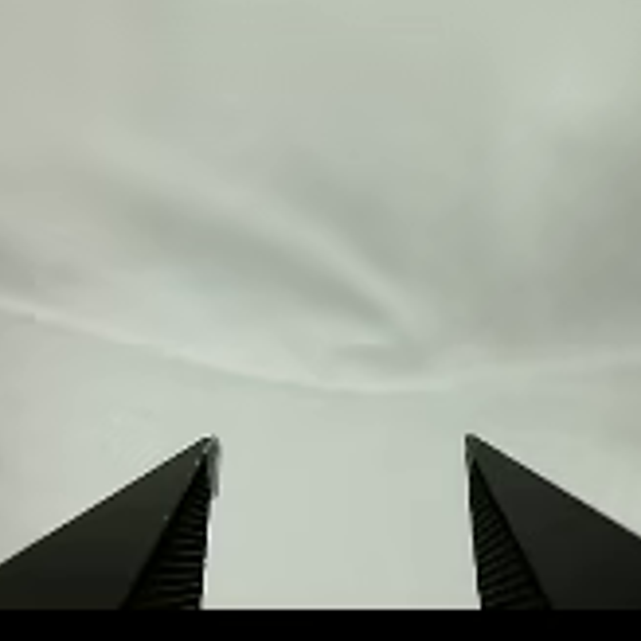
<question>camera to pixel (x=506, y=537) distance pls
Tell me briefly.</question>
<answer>Close to 15.6 centimeters.</answer>
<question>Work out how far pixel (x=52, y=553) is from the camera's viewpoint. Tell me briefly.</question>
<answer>Roughly 11.6 centimeters.</answer>
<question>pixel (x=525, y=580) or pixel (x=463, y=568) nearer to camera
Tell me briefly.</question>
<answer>Should be pixel (x=525, y=580).</answer>
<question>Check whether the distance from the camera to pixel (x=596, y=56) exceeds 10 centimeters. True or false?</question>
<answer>True.</answer>
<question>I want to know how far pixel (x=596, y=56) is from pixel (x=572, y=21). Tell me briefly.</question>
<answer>I'd say 1.0 centimeters.</answer>
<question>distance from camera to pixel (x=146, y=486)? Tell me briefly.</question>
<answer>That's 14.1 centimeters.</answer>
